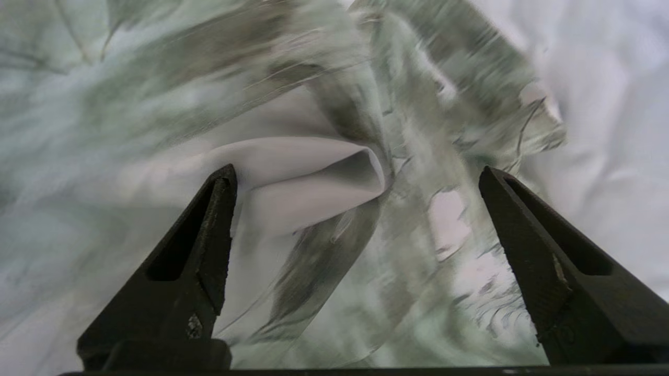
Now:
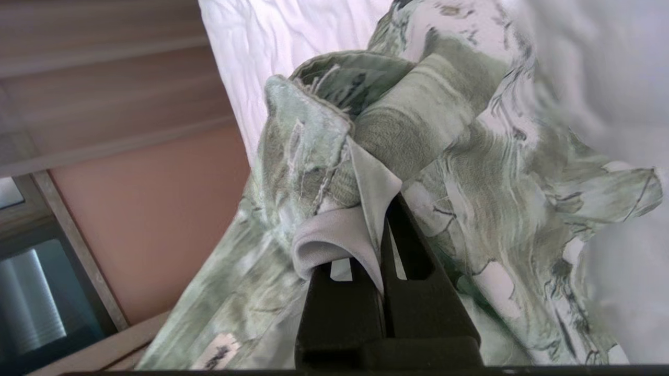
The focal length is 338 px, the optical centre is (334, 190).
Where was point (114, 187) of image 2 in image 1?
out of view
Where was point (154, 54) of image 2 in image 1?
out of view
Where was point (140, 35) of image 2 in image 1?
out of view
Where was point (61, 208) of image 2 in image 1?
out of view
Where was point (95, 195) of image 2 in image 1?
out of view
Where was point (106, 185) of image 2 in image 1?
out of view
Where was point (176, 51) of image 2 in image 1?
out of view
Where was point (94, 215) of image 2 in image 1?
out of view
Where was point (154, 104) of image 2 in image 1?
out of view
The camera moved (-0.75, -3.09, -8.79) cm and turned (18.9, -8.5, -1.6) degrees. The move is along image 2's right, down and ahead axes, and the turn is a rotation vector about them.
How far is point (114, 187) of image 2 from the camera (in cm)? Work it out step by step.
In image 1: out of view, so can't triangulate
Depth ≈ 129.8 cm
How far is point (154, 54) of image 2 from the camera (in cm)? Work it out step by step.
In image 1: out of view, so can't triangulate
Depth ≈ 122.5 cm
